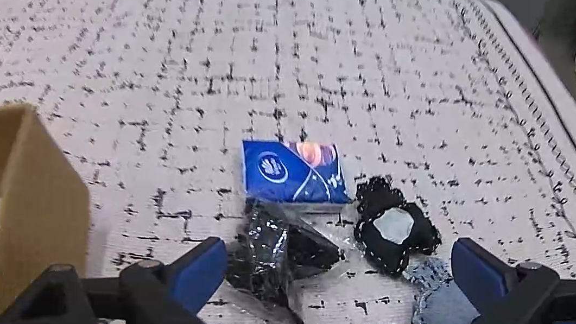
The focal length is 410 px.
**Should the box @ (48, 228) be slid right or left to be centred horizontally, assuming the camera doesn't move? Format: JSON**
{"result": "right"}

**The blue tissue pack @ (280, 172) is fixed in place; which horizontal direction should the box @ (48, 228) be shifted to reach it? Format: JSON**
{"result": "right"}

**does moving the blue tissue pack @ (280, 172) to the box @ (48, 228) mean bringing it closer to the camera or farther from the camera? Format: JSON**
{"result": "closer"}

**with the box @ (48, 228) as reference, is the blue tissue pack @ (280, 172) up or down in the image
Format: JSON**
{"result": "up"}

